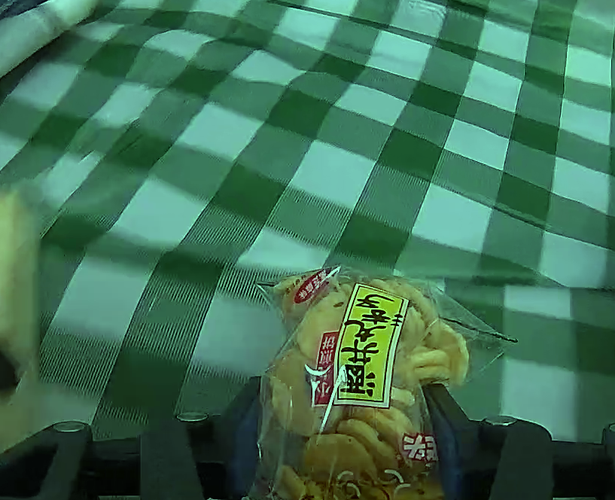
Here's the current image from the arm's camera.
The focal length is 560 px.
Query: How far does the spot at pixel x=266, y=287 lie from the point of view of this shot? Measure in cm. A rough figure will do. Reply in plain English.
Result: Measured from the camera, the spot at pixel x=266, y=287 is 23 centimeters away.
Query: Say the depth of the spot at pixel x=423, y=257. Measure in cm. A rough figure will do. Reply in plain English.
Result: The spot at pixel x=423, y=257 lies at roughly 25 centimeters from the camera.
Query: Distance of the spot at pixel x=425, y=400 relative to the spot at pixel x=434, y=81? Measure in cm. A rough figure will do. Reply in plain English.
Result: The 3D distance between the spot at pixel x=434, y=81 and the spot at pixel x=425, y=400 comes to 25 centimeters.
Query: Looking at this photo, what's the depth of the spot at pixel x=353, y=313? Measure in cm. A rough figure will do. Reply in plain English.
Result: The spot at pixel x=353, y=313 lies at roughly 14 centimeters from the camera.
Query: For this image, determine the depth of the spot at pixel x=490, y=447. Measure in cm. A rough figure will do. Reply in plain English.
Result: The distance between the lens and the spot at pixel x=490, y=447 is 9 centimeters.
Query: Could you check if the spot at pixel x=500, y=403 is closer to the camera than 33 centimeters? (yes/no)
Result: yes
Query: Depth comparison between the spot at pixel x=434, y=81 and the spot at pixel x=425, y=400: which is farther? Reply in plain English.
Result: Given the spot at pixel x=434, y=81 and the spot at pixel x=425, y=400, the farther one from the lens is the spot at pixel x=434, y=81.
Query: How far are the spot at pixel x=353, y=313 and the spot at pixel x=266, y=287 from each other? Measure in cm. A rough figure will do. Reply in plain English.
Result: Measured point to point, the spot at pixel x=353, y=313 and the spot at pixel x=266, y=287 are 10 centimeters apart.
